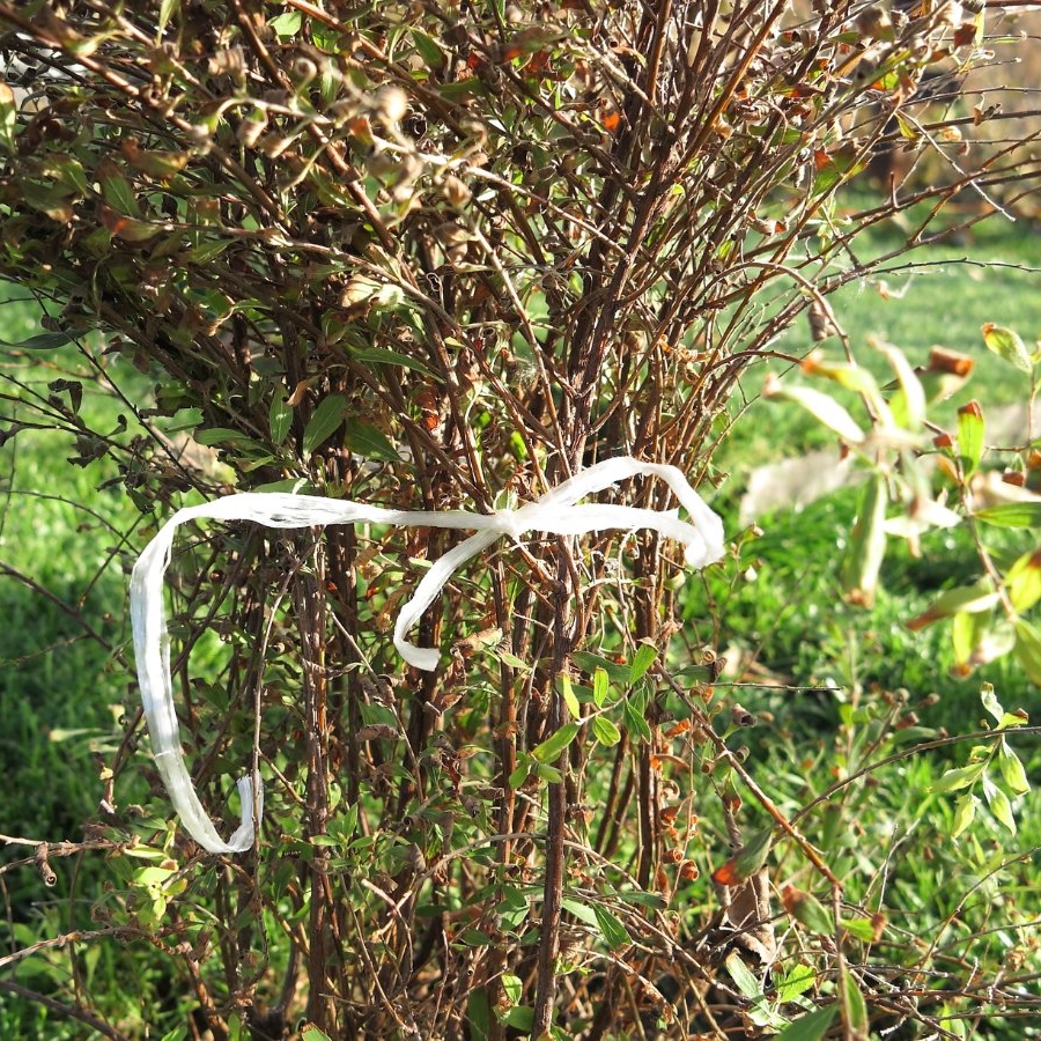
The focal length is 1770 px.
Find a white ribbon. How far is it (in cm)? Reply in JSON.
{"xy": [428, 590], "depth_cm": 74.6}
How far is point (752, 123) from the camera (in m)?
0.79
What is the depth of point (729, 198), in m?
0.79
